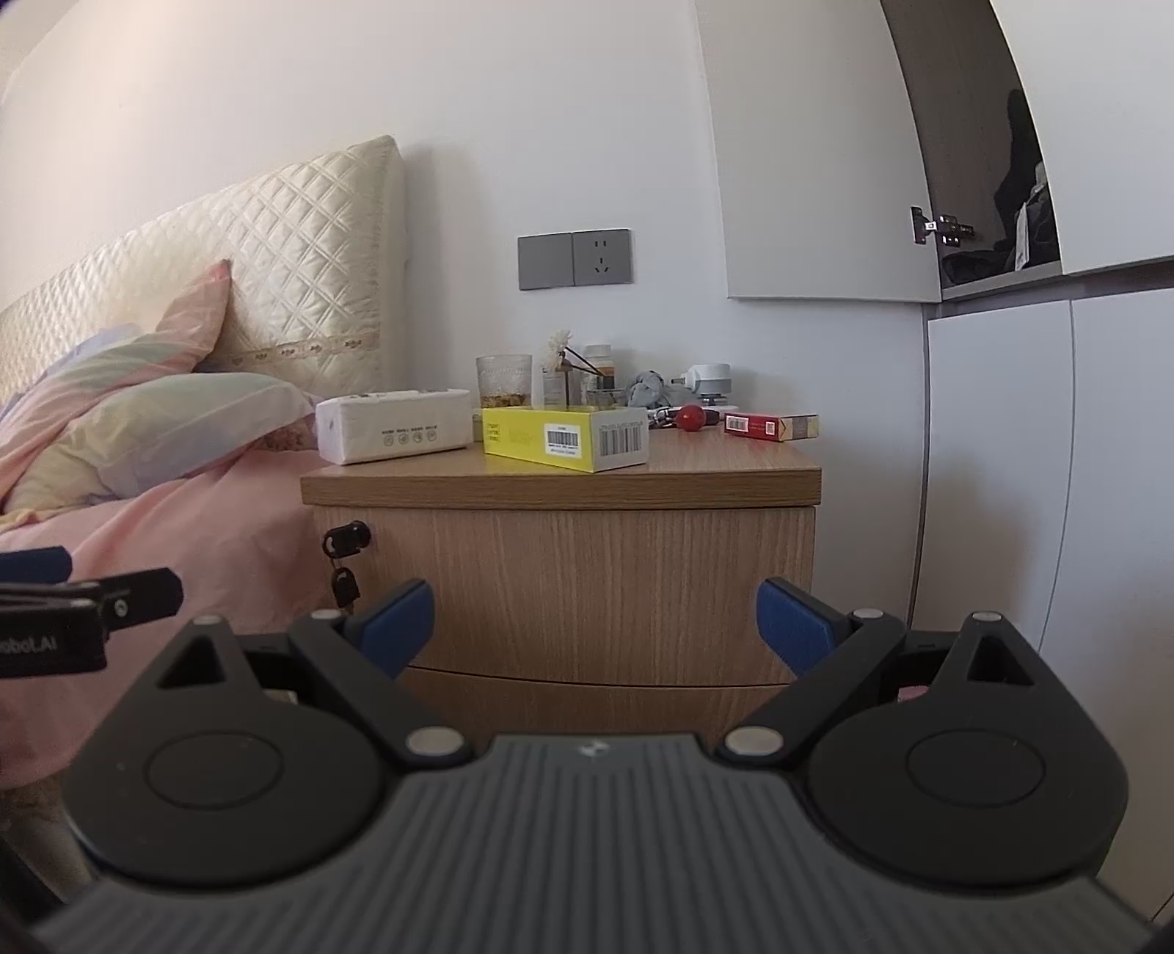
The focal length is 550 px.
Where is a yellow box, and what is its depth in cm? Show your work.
Location: (580, 439)
Edge pixels: (564, 466), (565, 409)
Span in pixels = √((565 - 564)² + (466 - 409)²) = 57 px
Actual span ≈ 4.0 cm
Depth = focal length · actual span / span in pixels = 550 · 4.0 / 57 = 38.6 cm
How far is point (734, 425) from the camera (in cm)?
52.1
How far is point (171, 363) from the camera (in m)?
0.574
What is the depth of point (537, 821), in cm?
4.4
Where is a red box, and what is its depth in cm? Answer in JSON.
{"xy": [743, 425], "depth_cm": 50.8}
